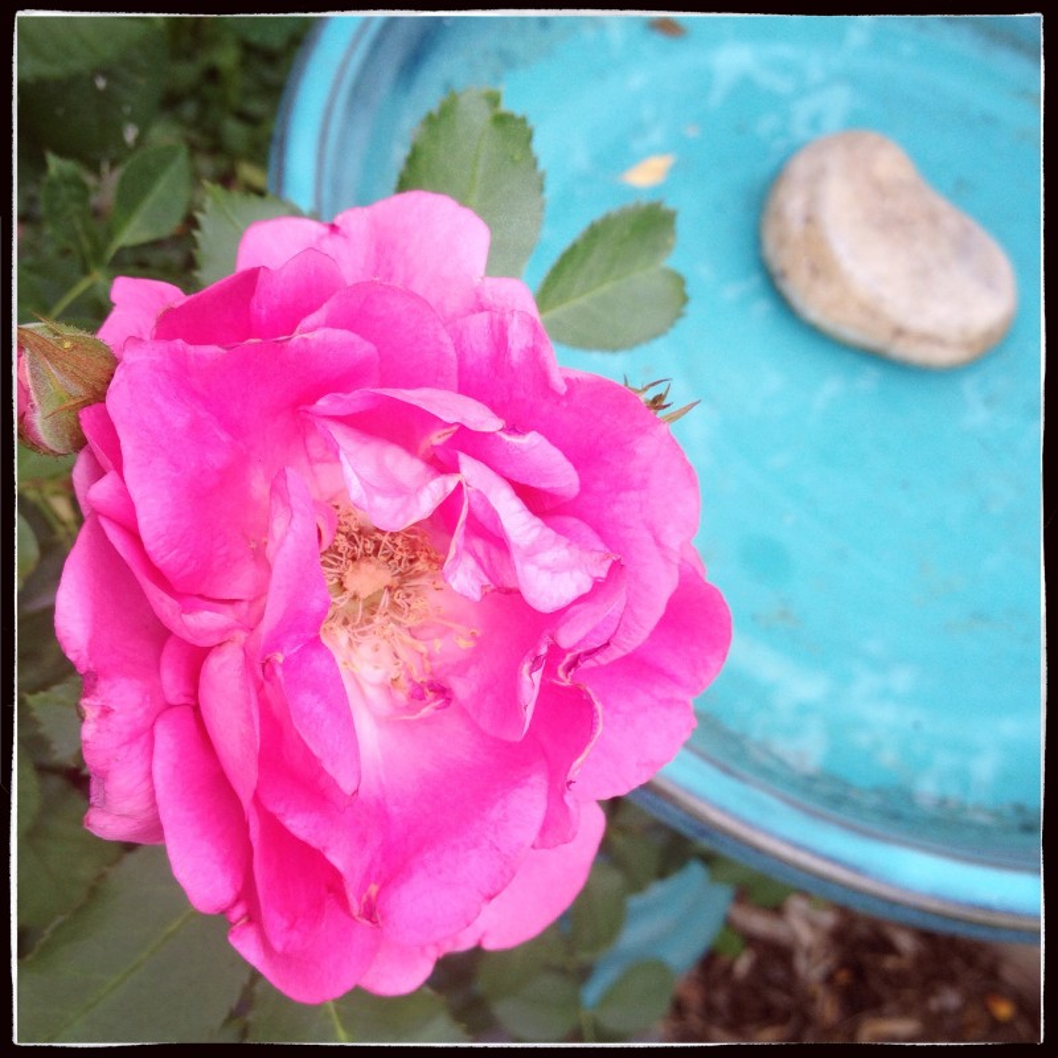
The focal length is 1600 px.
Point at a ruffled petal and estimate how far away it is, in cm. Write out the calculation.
Position in the image: (114, 684)
Edge pixels: (93, 515), (132, 840)
Span in pixels = sqrt((132 - 93)**2 + (840 - 515)**2) = 327 px
Actual span ~ 3.4 cm
Distance = focal length * actual span / span in pixels = 1600 * 3.4 / 327 = 16.6 cm
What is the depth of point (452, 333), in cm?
17.0
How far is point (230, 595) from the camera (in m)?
0.174
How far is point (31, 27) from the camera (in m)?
0.216
